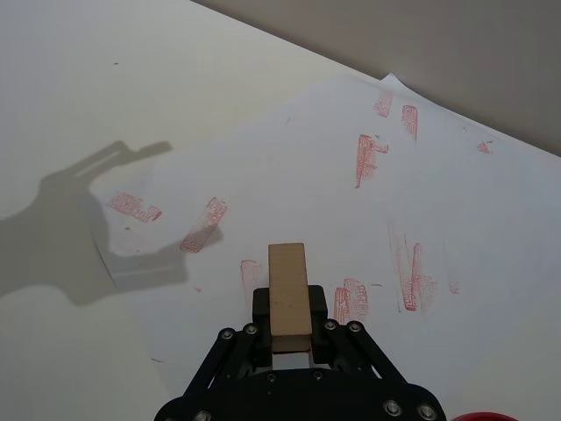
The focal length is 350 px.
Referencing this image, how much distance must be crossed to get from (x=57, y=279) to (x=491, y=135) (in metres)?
0.33

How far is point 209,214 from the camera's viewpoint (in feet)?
0.70

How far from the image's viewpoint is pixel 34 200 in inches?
8.27

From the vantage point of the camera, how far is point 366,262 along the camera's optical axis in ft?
0.68

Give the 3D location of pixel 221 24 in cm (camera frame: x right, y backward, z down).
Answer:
(-6.2, -34.6, -18.9)

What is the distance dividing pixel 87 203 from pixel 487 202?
0.27 meters

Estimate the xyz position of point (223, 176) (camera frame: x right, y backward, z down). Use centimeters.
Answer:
(-4.0, -23.1, -2.3)

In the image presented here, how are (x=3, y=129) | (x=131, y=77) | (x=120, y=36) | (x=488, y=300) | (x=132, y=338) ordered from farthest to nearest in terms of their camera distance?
(x=120, y=36) > (x=131, y=77) > (x=3, y=129) > (x=488, y=300) > (x=132, y=338)

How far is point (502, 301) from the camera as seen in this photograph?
200 millimetres

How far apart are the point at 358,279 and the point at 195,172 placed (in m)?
0.13

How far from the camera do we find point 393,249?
0.21 meters

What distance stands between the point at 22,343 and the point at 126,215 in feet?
0.27

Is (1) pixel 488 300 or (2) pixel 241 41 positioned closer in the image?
(1) pixel 488 300

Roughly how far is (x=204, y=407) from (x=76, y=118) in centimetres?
23.4

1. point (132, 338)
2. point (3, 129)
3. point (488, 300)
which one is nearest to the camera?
point (132, 338)

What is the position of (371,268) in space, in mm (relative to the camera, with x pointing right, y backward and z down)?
(52, -204, 34)

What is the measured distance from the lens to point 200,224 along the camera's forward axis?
20.9 cm

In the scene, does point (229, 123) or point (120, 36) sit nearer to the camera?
point (229, 123)

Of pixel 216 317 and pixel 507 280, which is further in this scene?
pixel 507 280

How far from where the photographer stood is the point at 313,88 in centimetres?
30.1

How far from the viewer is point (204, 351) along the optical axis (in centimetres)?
16.9

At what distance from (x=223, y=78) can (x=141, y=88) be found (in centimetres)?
6.7

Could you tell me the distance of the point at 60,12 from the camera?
1.066ft
